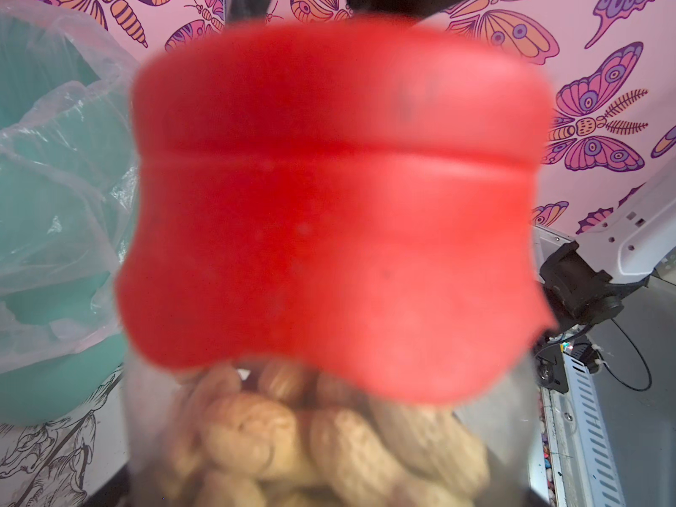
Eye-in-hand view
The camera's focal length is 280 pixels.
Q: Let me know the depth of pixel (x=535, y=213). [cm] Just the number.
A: 71.3
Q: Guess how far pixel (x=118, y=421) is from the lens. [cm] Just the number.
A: 27.1
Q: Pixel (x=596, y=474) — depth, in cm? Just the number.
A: 37.1
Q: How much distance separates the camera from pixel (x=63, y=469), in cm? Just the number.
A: 24.0
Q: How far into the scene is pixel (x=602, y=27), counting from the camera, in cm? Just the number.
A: 49.2
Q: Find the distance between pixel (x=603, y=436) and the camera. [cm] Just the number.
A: 40.6
